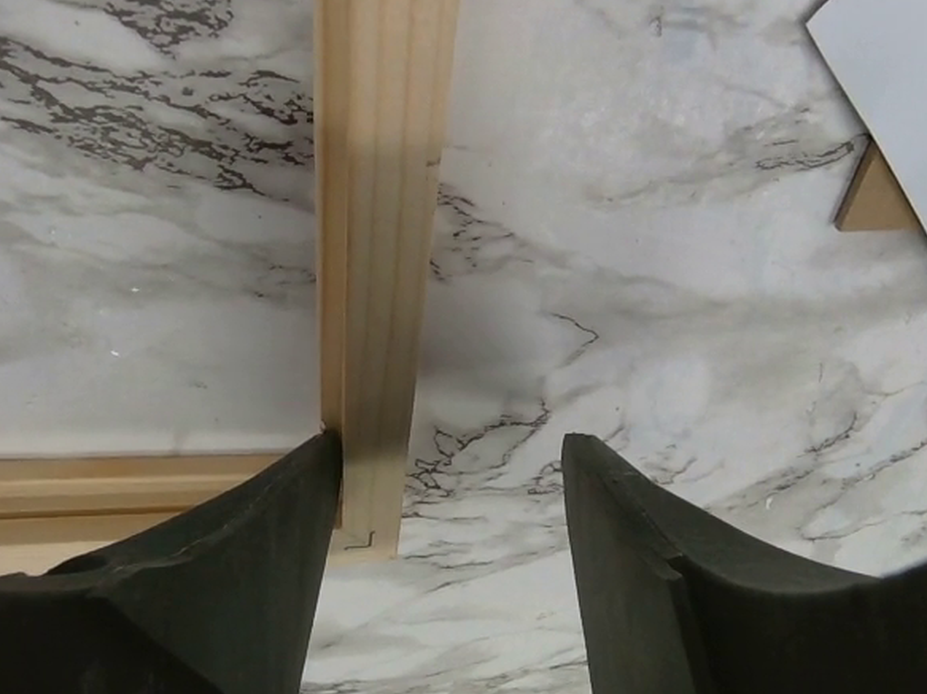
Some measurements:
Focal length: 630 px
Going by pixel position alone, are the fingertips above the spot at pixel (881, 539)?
yes
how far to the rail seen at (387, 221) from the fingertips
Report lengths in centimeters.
roughly 6.1 cm
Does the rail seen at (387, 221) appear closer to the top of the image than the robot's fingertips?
yes
